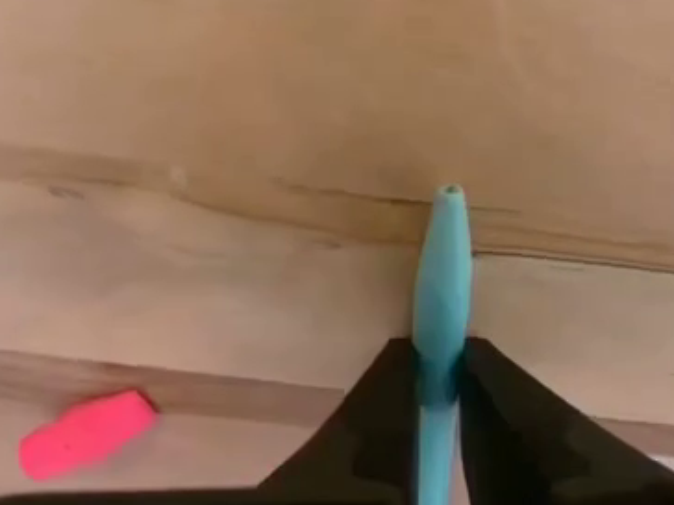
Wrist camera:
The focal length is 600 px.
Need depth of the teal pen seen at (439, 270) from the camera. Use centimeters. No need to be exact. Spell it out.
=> Nine centimetres
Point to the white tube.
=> No white tube visible
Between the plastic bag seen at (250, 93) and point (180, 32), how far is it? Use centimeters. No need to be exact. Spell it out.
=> No plastic bag visible
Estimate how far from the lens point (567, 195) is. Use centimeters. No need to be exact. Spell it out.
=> Nine centimetres
